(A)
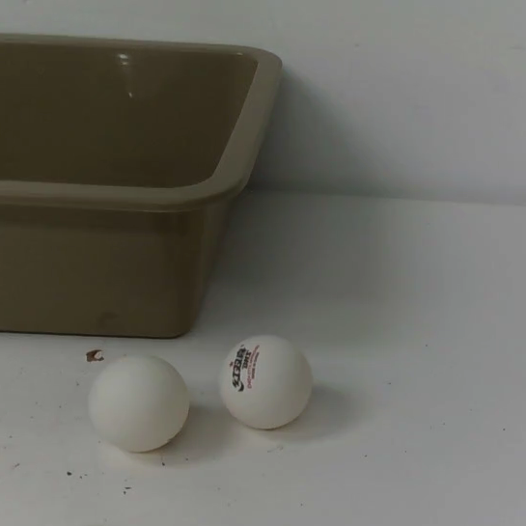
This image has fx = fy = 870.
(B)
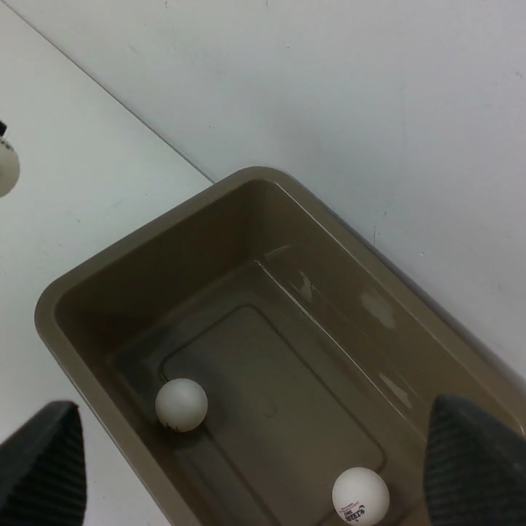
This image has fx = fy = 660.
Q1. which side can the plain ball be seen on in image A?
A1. left

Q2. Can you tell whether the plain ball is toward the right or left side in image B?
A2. left

